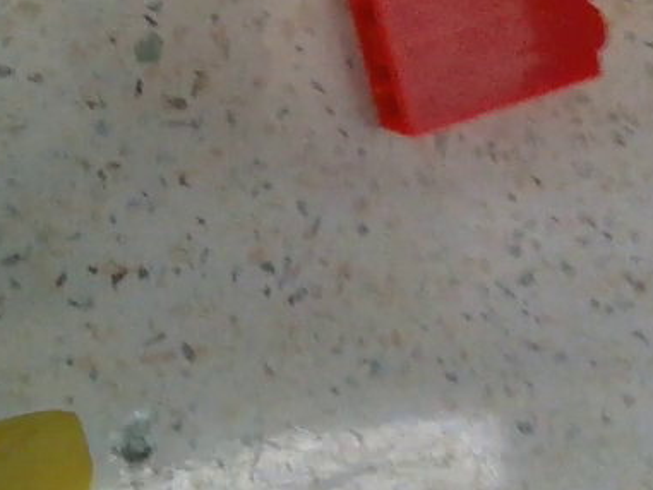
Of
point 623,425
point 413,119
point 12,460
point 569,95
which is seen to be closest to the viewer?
point 12,460

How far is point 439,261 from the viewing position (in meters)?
0.132

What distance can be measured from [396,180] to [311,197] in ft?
0.055

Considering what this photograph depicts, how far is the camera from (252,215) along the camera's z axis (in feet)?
0.401

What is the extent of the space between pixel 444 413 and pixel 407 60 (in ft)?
0.250

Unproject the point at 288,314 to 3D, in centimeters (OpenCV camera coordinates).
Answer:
(-0.7, 1.3, 12.9)

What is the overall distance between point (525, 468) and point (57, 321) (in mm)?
103

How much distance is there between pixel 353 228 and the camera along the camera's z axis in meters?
0.127

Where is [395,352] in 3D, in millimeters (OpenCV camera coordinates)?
(14, 22, 136)

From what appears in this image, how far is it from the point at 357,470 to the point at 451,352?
0.031 meters

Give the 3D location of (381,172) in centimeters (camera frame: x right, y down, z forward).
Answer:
(1.0, -1.4, 12.5)

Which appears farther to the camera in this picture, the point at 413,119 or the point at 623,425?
the point at 623,425

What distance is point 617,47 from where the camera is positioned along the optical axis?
12.8 centimetres

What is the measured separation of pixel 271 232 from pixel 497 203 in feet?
0.149

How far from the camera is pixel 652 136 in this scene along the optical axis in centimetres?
13.5

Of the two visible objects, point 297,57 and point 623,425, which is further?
point 623,425

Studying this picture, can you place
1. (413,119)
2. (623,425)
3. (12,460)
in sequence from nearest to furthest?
(12,460)
(413,119)
(623,425)

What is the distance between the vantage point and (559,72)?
0.111 m

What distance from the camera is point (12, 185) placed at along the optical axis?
0.113 metres

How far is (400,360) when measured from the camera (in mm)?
136

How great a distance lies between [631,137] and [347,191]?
0.062m

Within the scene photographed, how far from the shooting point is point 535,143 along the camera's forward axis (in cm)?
13.0

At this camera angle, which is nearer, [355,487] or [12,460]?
[12,460]
